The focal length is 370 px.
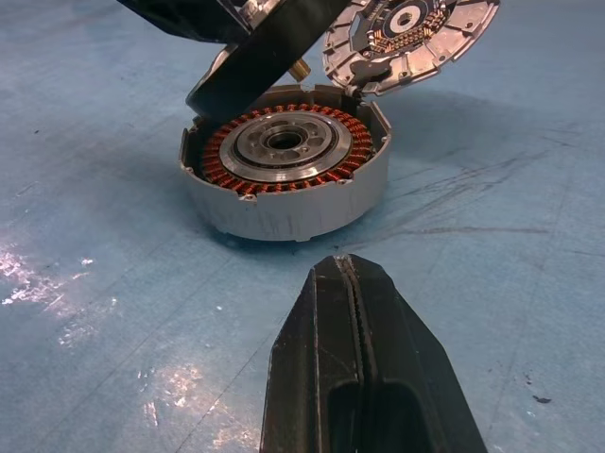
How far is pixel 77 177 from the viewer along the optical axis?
22.0 centimetres

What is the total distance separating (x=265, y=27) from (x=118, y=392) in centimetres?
13.4

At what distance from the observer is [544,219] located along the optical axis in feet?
0.537

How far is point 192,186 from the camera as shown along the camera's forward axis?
15.6 cm

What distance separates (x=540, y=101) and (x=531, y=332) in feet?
0.570

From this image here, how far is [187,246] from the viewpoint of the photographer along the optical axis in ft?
0.562

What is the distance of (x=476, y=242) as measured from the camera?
158mm

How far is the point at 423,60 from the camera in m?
0.174

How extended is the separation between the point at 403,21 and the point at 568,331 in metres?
0.163

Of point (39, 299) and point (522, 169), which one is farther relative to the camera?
point (522, 169)

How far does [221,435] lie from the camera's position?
11.4 centimetres

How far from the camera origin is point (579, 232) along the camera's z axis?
0.513ft

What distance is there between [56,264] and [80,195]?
5.1 centimetres

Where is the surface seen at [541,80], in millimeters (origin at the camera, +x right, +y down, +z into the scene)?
(169, -101, 253)

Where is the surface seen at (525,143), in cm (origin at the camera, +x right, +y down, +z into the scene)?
(12.7, -4.6, 20.4)

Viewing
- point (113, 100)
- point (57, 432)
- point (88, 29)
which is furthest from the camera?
point (88, 29)

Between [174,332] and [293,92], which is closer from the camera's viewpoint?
[174,332]

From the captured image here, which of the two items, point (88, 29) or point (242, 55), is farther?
point (88, 29)

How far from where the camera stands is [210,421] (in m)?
0.118

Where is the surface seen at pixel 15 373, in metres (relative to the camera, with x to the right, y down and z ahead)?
(-0.102, 0.053, 0.134)

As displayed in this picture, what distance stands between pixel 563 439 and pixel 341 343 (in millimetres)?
89

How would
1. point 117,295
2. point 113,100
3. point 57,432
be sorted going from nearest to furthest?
1. point 57,432
2. point 117,295
3. point 113,100

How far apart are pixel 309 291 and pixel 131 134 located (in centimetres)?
22.0
